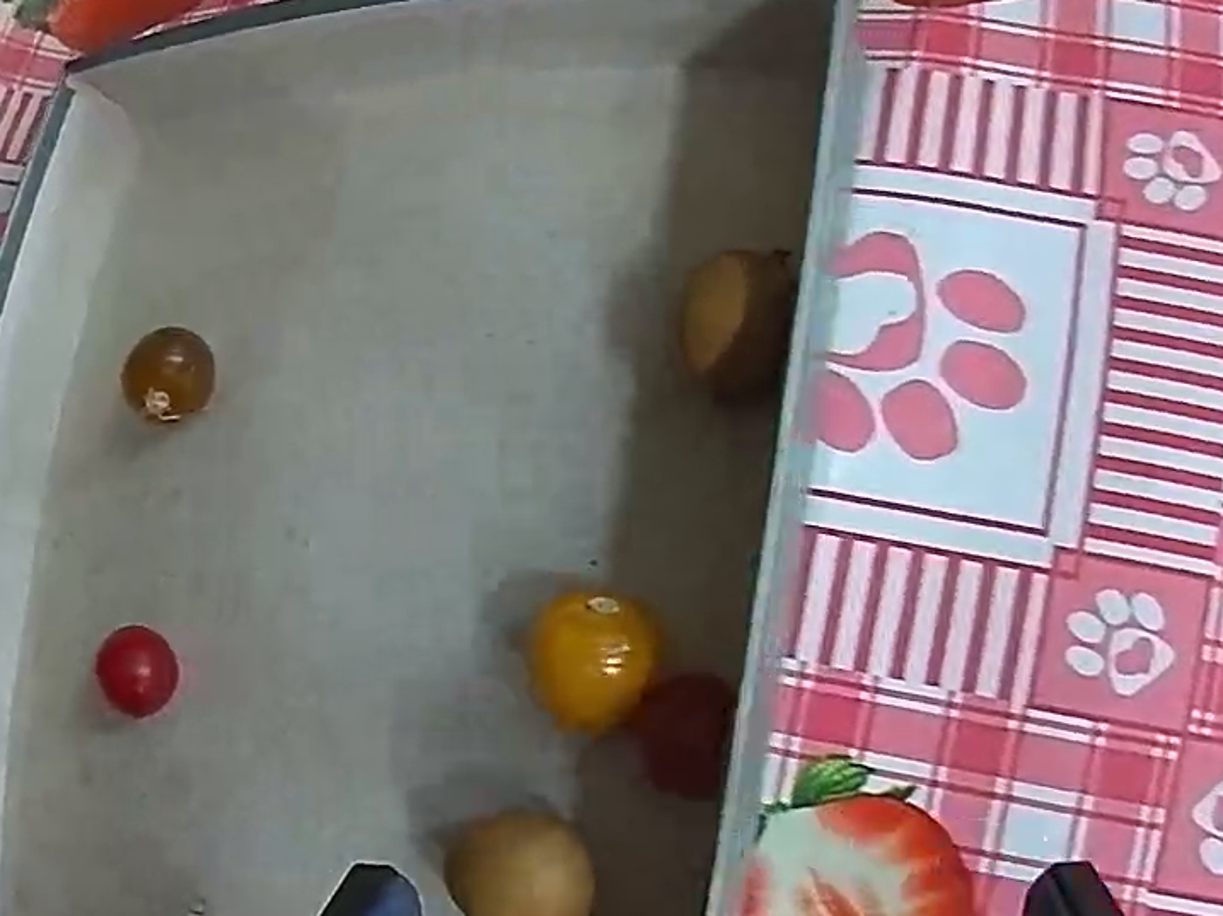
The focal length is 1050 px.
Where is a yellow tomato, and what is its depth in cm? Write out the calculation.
Location: (596, 645)
Edges: (570, 727), (609, 594)
Apparent size = √((609 - 570)² + (727 - 594)²) = 139 px
Real size ≈ 2.4 cm
Distance from the camera = focal length × real size / apparent size = 1050 × 2.4 / 139 = 18.1 cm
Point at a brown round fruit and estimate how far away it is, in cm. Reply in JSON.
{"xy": [521, 869], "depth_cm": 17.3}
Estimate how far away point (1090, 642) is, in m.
0.18
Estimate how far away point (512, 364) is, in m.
0.21
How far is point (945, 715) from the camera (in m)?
0.18
